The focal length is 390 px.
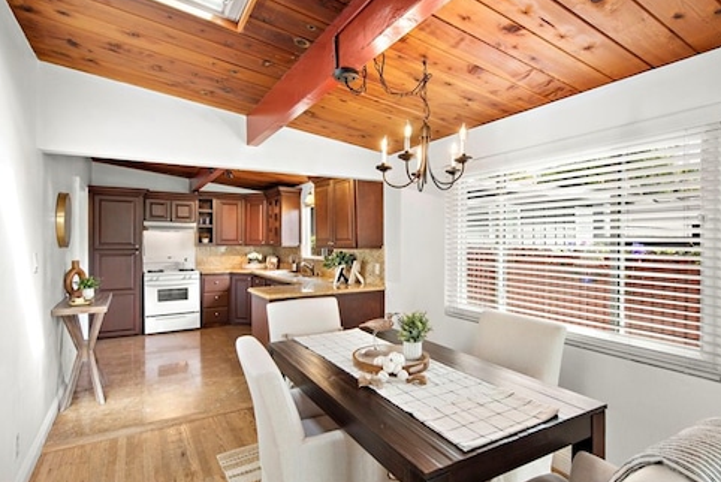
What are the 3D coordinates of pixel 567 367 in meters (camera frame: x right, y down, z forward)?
(1.24, 0.76, 2.31)

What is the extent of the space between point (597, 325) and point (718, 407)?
61 centimetres

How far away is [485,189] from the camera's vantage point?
2974 millimetres

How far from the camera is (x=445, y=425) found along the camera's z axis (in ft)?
4.24

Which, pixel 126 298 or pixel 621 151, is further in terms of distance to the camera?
pixel 126 298

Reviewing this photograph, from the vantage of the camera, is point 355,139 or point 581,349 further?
point 355,139

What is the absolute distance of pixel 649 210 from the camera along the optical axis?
1994mm

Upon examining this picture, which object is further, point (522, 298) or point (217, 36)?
point (522, 298)

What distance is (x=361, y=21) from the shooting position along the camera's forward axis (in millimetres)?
1679

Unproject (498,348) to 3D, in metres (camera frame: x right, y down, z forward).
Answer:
(0.78, 0.61, 2.19)

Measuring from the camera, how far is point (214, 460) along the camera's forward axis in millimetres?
2349

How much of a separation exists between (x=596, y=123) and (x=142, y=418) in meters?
3.65

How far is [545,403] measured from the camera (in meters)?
1.47

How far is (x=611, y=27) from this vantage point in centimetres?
166

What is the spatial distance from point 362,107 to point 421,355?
1807 mm

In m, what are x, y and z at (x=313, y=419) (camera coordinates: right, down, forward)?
(-0.24, 0.92, 1.97)

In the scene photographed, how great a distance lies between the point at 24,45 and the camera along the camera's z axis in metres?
2.26

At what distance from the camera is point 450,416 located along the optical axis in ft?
4.46

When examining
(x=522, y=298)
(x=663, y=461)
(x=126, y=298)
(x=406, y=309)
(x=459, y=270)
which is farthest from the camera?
(x=126, y=298)

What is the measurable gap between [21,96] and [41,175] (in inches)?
26.5

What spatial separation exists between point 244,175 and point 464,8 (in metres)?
4.46

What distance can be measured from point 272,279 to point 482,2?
14.2 feet

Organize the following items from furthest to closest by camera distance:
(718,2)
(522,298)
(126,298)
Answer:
(126,298), (522,298), (718,2)
